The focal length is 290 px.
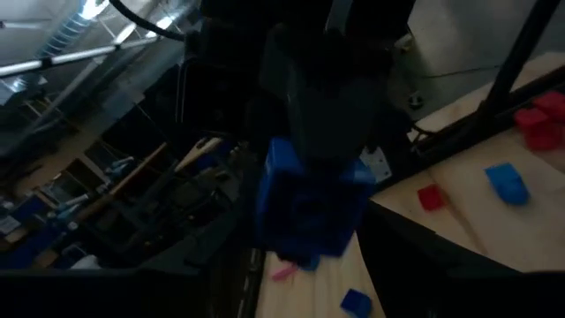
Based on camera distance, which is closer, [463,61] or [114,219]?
[463,61]

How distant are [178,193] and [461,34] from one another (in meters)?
3.656

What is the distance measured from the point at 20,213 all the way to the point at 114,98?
2.041 meters

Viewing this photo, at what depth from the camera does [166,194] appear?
3.473 m

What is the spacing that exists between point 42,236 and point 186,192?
1867mm

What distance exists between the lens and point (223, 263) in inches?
2.58

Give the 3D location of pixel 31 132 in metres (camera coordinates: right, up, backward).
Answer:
(-3.953, 0.465, -4.411)

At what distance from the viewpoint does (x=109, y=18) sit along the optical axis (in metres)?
4.009

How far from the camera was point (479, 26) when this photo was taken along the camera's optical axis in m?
2.841

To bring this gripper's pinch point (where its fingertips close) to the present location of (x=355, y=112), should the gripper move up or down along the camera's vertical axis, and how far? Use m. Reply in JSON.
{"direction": "up", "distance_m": 0.038}

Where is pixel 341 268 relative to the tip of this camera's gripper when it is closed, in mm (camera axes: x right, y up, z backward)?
(88, -165, -386)

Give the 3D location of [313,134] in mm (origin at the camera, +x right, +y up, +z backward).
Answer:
(10, 9, -94)

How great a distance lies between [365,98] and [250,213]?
6.6cm

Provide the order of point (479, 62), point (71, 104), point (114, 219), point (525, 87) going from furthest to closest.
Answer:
point (71, 104)
point (114, 219)
point (479, 62)
point (525, 87)

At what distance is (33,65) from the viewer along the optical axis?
3.003 metres

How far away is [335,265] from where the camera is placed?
50.8 cm

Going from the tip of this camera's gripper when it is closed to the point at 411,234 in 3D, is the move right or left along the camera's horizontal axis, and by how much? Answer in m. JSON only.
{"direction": "right", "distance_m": 0.023}

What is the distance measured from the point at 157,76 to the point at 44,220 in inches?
100.36

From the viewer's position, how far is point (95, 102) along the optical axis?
4.587 meters

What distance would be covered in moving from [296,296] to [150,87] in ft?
15.909

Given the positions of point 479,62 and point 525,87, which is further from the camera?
point 479,62

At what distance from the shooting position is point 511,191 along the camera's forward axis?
1.244 ft

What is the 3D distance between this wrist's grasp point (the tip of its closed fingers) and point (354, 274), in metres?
0.408

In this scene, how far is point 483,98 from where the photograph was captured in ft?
1.952

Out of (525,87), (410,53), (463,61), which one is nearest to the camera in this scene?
(525,87)

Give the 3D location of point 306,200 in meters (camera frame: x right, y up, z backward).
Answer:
(0.007, -0.012, -0.088)

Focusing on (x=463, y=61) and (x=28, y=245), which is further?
(x=28, y=245)
